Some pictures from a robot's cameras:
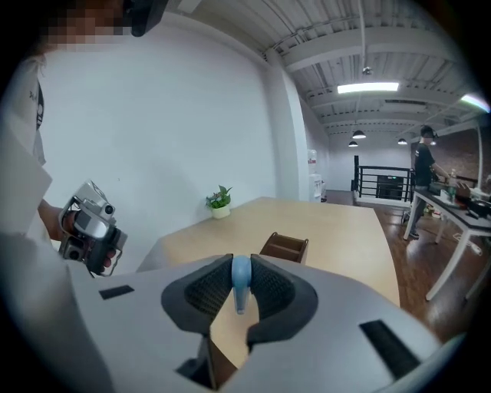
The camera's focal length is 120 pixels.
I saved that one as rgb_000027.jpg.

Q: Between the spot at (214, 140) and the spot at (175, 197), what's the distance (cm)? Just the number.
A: 51.7
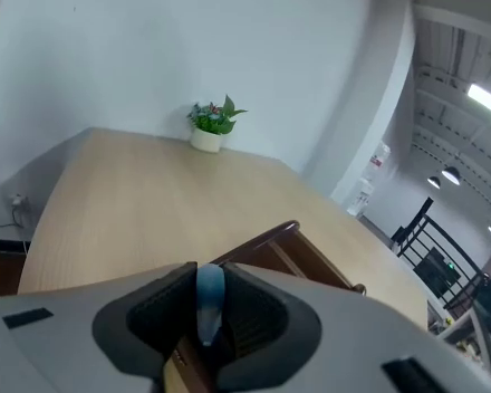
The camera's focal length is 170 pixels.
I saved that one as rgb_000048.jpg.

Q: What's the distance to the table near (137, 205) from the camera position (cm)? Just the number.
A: 27.6
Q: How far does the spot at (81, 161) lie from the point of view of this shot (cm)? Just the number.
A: 28.3
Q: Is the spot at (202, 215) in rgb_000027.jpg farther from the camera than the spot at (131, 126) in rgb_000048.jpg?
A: yes
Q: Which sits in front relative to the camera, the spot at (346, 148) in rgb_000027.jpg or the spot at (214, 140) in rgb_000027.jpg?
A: spot at (214, 140) in rgb_000027.jpg
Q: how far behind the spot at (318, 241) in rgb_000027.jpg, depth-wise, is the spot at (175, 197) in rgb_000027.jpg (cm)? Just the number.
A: 24.5
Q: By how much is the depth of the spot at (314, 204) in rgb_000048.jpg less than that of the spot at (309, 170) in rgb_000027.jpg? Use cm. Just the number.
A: 121.2
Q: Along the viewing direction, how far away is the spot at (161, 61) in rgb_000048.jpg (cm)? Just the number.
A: 43.6
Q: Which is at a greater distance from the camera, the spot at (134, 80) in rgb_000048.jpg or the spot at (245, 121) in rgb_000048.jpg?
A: spot at (245, 121) in rgb_000048.jpg
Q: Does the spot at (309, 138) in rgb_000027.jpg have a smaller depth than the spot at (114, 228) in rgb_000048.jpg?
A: no
